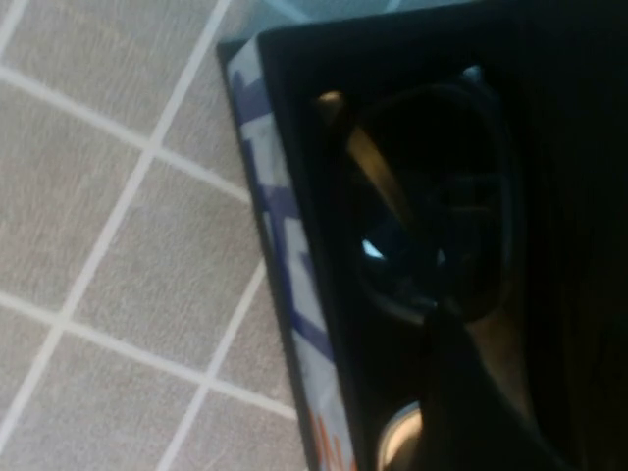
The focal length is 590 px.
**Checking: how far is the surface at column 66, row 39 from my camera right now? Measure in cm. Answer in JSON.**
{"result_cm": 13.7}

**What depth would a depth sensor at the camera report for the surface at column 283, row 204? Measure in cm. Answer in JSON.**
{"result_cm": 13.3}

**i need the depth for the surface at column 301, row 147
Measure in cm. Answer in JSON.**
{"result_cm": 12.4}

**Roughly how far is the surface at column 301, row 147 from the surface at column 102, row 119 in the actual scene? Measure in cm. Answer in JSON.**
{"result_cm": 5.1}

